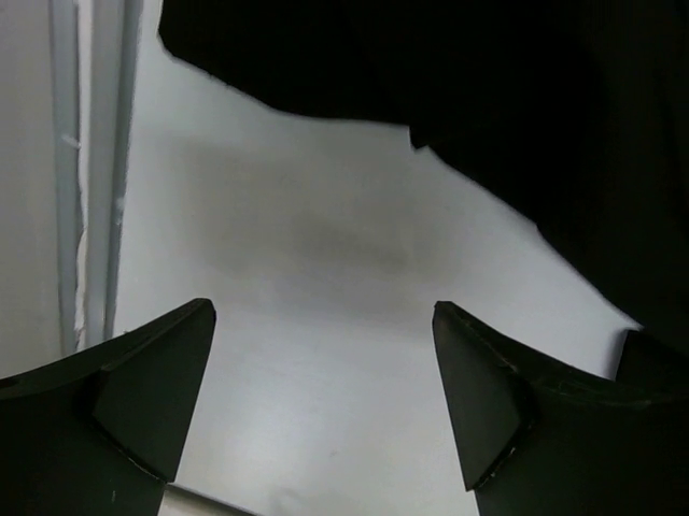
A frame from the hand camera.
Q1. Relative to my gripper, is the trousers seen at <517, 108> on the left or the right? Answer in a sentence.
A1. Pretty sure it's right.

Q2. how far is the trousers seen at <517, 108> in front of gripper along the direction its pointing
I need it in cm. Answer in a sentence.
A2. That'd be 3.5 centimeters.

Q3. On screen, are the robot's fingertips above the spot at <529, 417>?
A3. Yes.

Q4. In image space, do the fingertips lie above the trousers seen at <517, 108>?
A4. No.

